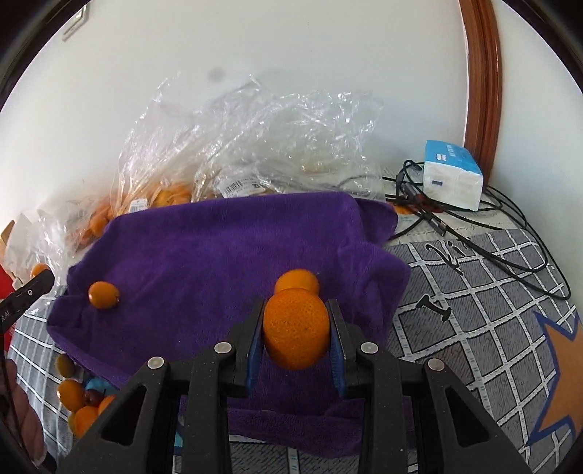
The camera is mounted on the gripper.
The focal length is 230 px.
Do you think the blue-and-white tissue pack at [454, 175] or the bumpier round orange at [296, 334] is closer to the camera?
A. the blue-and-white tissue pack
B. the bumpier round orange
B

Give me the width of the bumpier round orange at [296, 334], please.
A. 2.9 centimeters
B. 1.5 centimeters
A

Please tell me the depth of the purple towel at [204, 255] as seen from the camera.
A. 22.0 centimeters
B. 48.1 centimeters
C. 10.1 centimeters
A

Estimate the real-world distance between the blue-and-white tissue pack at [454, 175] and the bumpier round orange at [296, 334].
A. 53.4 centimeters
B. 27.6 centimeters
B

